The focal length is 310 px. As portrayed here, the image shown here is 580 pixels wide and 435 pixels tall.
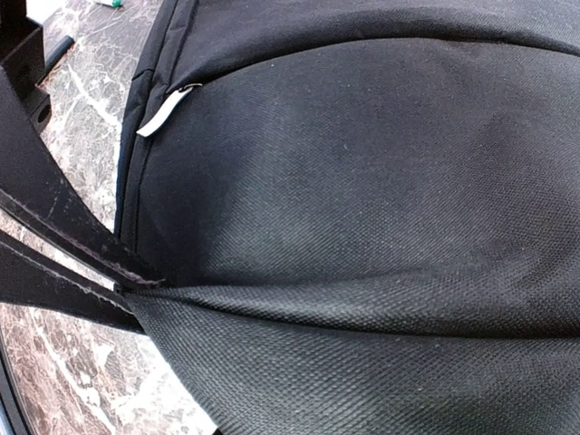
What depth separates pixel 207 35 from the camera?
0.624 ft

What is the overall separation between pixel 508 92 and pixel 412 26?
5.8cm

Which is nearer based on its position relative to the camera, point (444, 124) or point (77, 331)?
point (444, 124)

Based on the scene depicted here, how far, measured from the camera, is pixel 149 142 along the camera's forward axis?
6.54 inches

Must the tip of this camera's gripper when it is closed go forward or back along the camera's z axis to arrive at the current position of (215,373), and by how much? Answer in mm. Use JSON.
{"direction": "back", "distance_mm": 42}

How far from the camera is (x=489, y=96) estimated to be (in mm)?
106

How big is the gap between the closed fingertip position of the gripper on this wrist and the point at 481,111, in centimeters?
12.7

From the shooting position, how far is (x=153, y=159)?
0.525ft

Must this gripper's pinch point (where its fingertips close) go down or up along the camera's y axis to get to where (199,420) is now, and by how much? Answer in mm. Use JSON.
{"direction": "down", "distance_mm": 60}

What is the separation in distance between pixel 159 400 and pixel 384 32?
0.235 meters

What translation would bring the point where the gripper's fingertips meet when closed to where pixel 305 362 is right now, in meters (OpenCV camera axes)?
(0.004, -0.028, -0.045)

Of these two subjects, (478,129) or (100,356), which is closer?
(478,129)

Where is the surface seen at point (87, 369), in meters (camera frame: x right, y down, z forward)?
(-0.131, 0.102, 0.165)

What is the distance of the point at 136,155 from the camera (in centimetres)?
16.4

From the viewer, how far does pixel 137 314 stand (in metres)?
0.066

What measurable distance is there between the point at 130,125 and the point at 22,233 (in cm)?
16.3

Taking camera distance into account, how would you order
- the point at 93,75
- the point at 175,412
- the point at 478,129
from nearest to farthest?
the point at 478,129
the point at 175,412
the point at 93,75

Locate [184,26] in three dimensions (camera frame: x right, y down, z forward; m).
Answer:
(-0.076, -0.149, 0.202)

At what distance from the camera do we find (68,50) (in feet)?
0.954

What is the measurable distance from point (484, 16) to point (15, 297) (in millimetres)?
212

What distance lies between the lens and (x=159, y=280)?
0.077 m

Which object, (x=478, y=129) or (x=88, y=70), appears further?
(x=88, y=70)

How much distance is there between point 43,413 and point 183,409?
0.144 metres

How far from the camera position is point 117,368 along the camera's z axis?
16.1 cm

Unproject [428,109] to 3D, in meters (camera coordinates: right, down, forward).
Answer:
(0.059, -0.044, 0.110)

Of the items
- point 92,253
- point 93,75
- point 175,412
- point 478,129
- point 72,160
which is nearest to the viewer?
point 92,253

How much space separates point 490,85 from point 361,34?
0.068m
